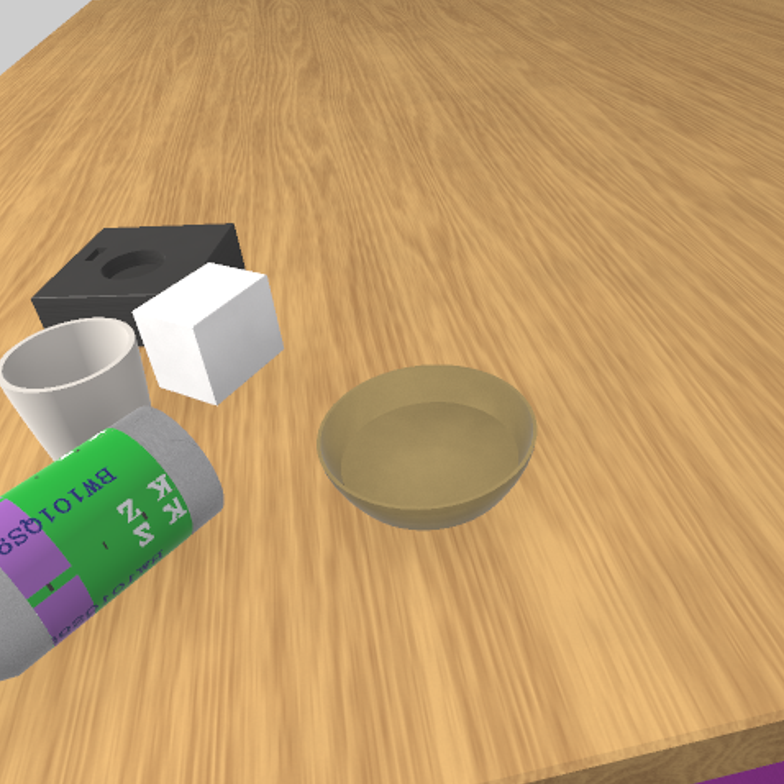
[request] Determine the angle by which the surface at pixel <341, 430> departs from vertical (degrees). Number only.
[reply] 24
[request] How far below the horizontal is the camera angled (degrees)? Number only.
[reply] 37
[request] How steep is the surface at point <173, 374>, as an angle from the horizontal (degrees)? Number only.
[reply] 90
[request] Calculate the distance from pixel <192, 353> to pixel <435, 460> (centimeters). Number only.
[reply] 12.5
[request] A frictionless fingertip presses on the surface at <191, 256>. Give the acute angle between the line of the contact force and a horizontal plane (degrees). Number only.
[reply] 90
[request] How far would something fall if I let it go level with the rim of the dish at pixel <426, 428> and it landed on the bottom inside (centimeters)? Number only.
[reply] 1.6
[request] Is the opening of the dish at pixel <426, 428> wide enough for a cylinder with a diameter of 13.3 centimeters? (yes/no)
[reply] no
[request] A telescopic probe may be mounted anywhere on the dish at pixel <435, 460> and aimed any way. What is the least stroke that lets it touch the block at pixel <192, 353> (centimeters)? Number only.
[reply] 7.0
